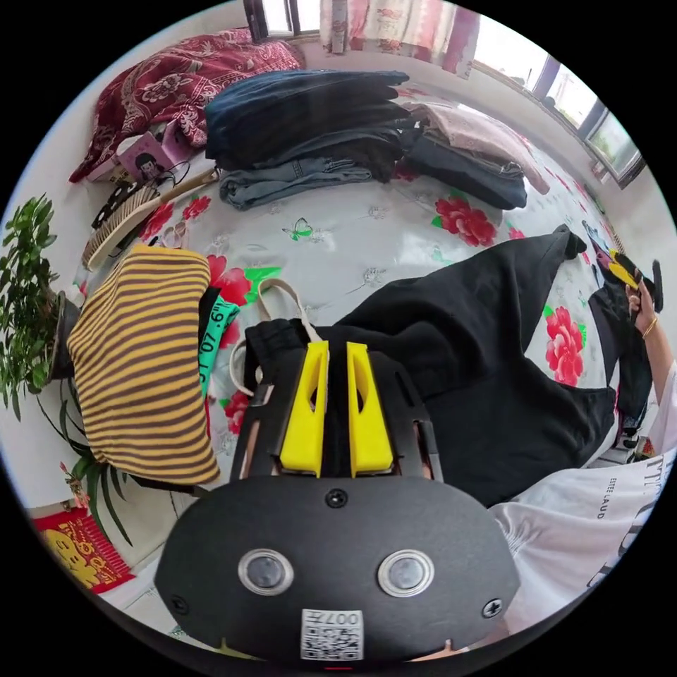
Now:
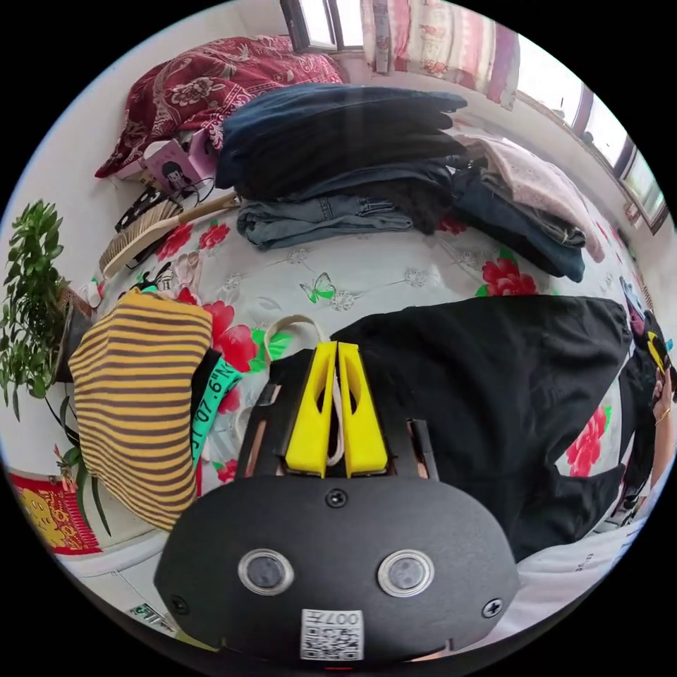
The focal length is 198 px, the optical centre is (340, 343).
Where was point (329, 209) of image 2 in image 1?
[300, 169]
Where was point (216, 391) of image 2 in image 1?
[218, 321]
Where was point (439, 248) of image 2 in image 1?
[396, 192]
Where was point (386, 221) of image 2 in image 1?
[348, 174]
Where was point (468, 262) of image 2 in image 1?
[422, 200]
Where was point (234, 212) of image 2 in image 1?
[213, 185]
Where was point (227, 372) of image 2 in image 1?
[227, 305]
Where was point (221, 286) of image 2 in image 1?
[210, 244]
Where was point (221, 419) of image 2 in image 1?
[224, 354]
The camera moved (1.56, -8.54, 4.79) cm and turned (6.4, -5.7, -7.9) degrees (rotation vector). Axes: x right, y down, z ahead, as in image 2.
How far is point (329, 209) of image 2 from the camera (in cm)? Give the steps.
Match in image 1: (300, 169)
Lens distortion: too large to triangulate
Depth ≈ 27.5 cm
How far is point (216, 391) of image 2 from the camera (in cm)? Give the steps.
Match in image 1: (218, 321)
Lens distortion: too large to triangulate
Depth ≈ 21.5 cm
